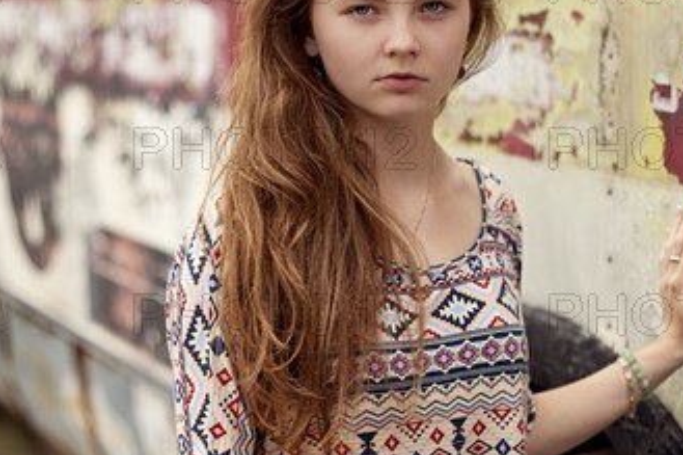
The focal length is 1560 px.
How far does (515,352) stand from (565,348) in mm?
617

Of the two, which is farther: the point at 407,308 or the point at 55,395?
the point at 55,395

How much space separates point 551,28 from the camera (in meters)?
2.61

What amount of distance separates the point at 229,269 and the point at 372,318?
18 centimetres

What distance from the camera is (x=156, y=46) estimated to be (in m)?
4.01

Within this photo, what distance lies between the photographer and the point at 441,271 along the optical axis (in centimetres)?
199

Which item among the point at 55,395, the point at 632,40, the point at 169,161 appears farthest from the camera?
the point at 55,395

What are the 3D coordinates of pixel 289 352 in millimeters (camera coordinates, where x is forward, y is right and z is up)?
(1887, -63, -150)

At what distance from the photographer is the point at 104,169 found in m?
4.33

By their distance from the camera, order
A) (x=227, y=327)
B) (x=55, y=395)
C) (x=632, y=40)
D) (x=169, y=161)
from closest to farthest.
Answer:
(x=227, y=327) → (x=632, y=40) → (x=169, y=161) → (x=55, y=395)

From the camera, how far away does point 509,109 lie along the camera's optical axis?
108 inches

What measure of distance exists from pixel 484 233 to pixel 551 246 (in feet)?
2.04

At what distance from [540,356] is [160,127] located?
159 centimetres

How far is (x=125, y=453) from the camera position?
14.0ft

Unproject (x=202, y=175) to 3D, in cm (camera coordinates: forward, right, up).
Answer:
(370, -33, 12)

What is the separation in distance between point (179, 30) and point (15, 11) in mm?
1402

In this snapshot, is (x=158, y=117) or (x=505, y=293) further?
(x=158, y=117)

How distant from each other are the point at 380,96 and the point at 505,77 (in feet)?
2.68

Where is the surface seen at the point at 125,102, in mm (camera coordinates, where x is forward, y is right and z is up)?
(4213, -582, 336)

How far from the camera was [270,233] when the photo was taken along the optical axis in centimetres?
190

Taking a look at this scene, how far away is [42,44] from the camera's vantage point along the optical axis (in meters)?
4.84

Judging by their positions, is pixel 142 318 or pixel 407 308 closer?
pixel 407 308

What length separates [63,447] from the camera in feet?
16.2
